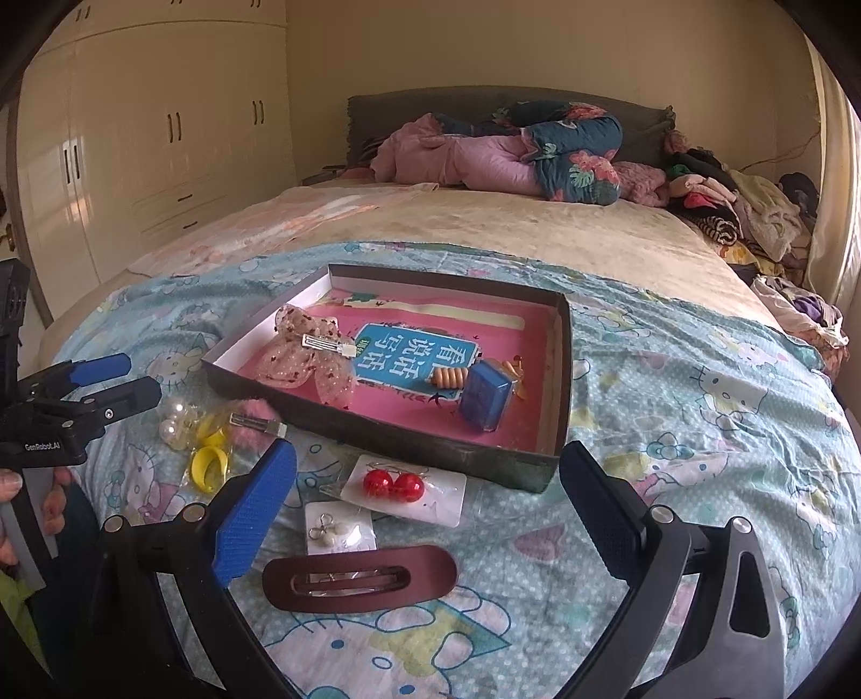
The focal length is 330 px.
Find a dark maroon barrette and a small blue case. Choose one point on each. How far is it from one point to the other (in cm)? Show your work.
Dark maroon barrette: at (361, 578), depth ~ 13.8 cm
Small blue case: at (485, 396), depth ~ 21.8 cm
Gap in the image plane ~ 11.3 cm
Depth gap = 21.8 - 13.8 = 8.0 cm
Distance = sqrt(gap in the image plane**2 + depth gap**2) = sqrt(11.3**2 + 8.0**2) = 13.8 cm
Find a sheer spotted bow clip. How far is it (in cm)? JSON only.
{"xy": [312, 361], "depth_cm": 24.5}
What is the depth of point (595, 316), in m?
0.366
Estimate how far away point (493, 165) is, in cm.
108.1
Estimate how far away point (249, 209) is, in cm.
119.9
